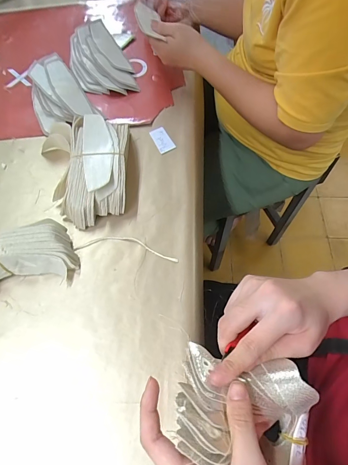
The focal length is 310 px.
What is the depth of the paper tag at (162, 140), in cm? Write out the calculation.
Opposite edges: (156, 128), (169, 151)
True size ≈ 4.6 cm
Size in pixels = √((169 - 156)² + (151 - 128)²) = 26 px
Depth = focal length · true size / size in pixels = 310 · 4.6 / 26 = 54.8 cm
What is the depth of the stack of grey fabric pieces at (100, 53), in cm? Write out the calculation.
Opposite edges: (83, 25), (126, 95)
True size ≈ 16.5 cm
Size in pixels = √((126 - 83)² + (95 - 25)²) = 82 px
Depth = focal length · true size / size in pixels = 310 · 16.5 / 82 = 62.4 cm
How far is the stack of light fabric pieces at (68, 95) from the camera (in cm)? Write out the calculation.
Opposite edges: (44, 56), (70, 124)
True size ≈ 13.3 cm
Size in pixels = √((70 - 44)² + (124 - 56)²) = 73 px
Depth = focal length · true size / size in pixels = 310 · 13.3 / 73 = 56.5 cm
